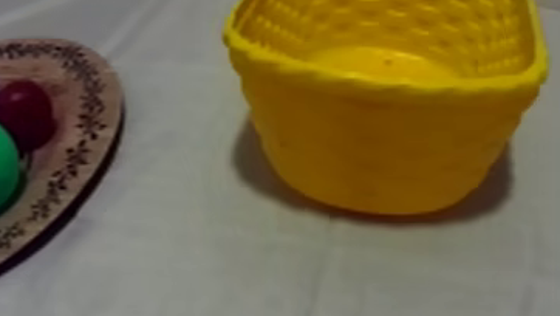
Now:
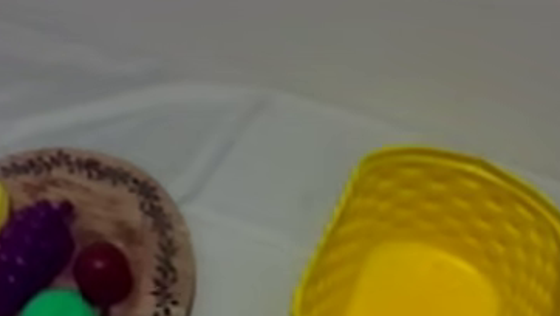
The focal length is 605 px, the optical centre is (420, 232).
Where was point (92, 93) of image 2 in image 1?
[10, 5]
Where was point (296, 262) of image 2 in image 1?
[234, 80]
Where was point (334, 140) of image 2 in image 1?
out of view
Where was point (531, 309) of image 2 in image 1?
[498, 64]
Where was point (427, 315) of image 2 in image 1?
hidden
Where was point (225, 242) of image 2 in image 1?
[155, 78]
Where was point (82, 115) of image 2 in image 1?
[2, 21]
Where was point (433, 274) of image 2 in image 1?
[386, 70]
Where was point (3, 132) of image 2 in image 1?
out of view
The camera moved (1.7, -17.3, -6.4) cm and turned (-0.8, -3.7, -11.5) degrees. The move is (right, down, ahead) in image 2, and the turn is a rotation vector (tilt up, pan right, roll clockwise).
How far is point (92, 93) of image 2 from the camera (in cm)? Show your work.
In image 1: (10, 5)
Lens distortion: too large to triangulate
Depth ≈ 58.2 cm
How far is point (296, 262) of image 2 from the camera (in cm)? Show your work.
In image 1: (234, 80)
Lens distortion: too large to triangulate
Depth ≈ 51.1 cm
